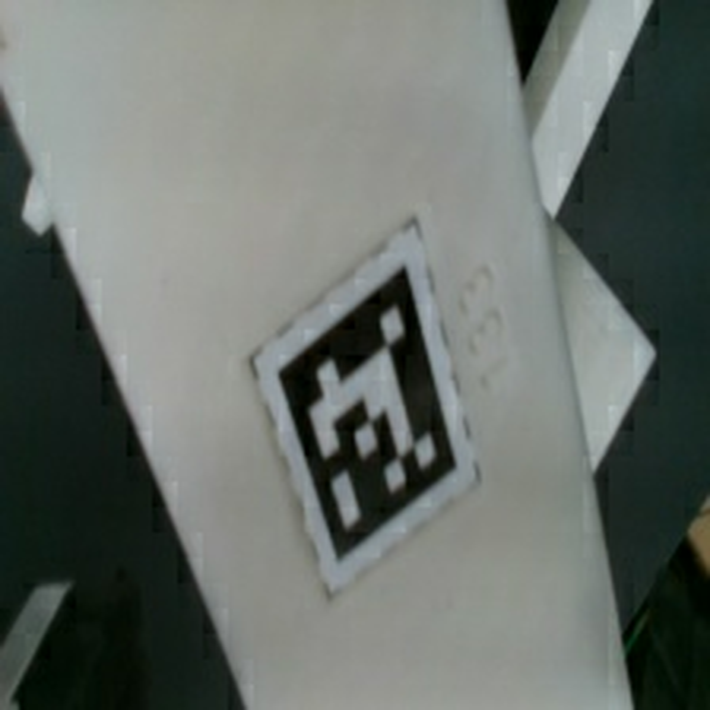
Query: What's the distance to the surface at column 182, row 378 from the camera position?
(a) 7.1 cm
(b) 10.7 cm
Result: (a) 7.1 cm
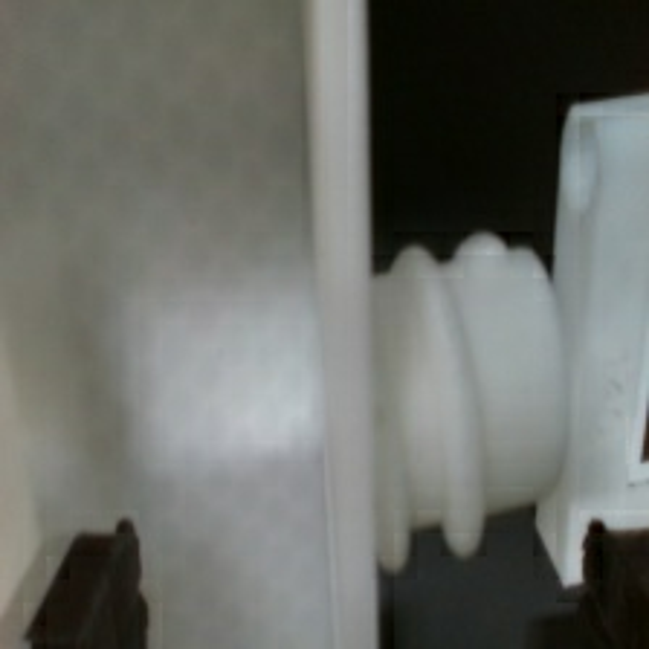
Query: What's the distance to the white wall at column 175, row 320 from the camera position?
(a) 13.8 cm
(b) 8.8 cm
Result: (b) 8.8 cm
